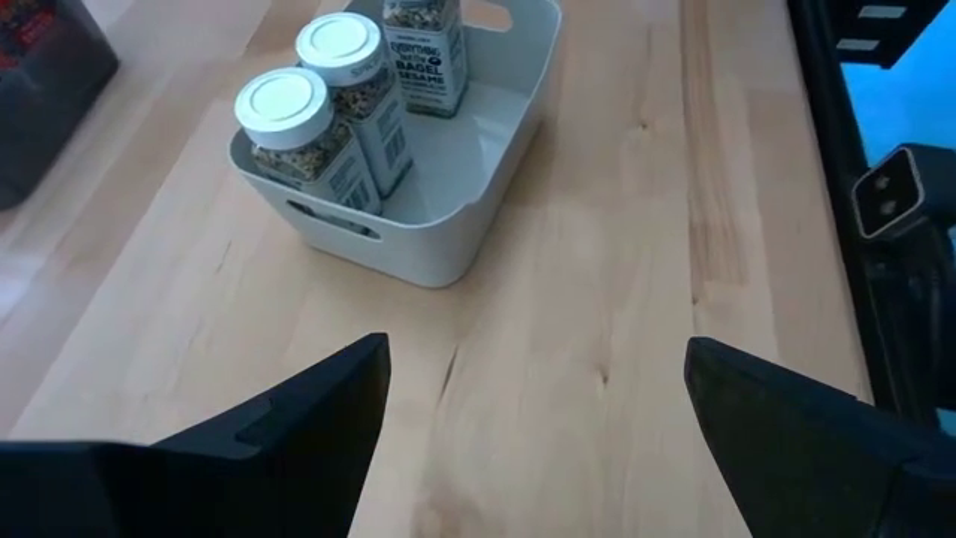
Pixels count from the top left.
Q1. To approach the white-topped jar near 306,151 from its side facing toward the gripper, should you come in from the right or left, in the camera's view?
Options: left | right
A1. right

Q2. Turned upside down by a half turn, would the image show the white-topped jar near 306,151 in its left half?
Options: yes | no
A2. no

